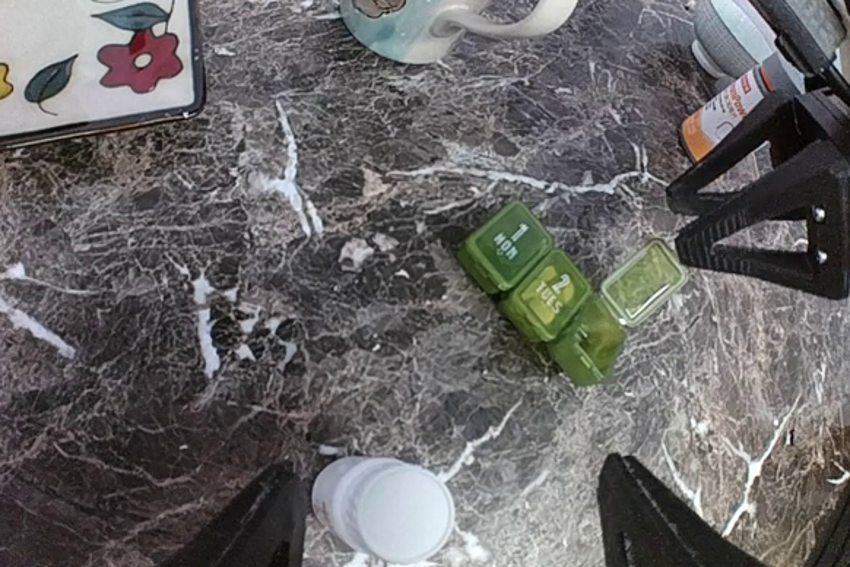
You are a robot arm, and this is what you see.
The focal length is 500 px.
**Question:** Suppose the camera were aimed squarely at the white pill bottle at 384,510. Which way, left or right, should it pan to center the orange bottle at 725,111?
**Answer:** right

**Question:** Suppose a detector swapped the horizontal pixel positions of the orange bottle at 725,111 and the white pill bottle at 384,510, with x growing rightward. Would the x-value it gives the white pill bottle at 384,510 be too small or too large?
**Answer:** too large

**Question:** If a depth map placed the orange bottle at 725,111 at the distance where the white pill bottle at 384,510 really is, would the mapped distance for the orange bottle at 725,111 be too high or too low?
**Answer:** too low

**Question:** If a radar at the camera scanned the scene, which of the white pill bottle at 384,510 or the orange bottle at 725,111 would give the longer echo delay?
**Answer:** the orange bottle

